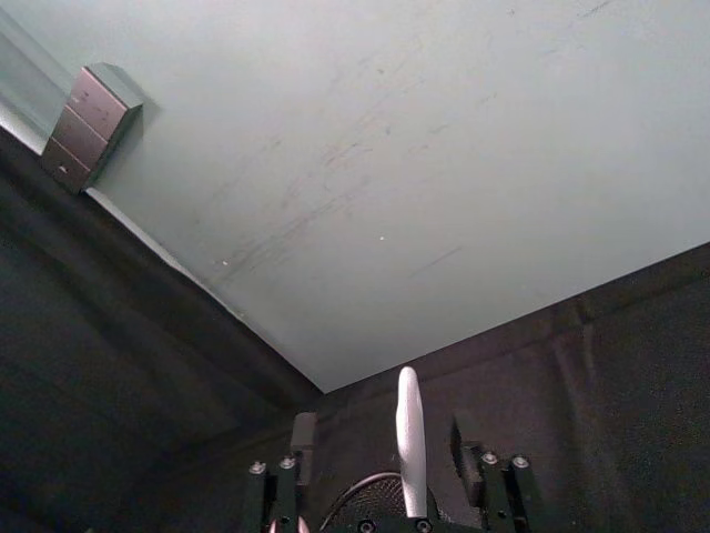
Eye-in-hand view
1. distance from camera to the point at [385, 227]?
(1) 0.77 m
(2) 1.19 m
1
2. Who's farther from the camera here, the point at [622, 130] or the point at [499, 348]?
(1) the point at [622, 130]
(2) the point at [499, 348]
1
3. How far away does the point at [184, 419] sit from the point where this was shot?
(1) 0.55 m
(2) 0.95 m
2
4. Please tell me the depth of the point at [596, 67] as seen from the camera.
(1) 0.55 m
(2) 0.92 m
1
5. The point at [662, 46] or the point at [672, 272], farther from camera?
(1) the point at [662, 46]
(2) the point at [672, 272]
1
6. Quick check: how far is the point at [385, 227] from the point at [662, 46]?
(1) 0.30 m
(2) 0.67 m
(3) 0.20 m
(4) 0.45 m
4
7. What is the Euclidean distance between the point at [672, 272] and the point at [184, 419]?
(1) 0.93 m
(2) 0.14 m
(3) 0.49 m
(4) 0.26 m
1
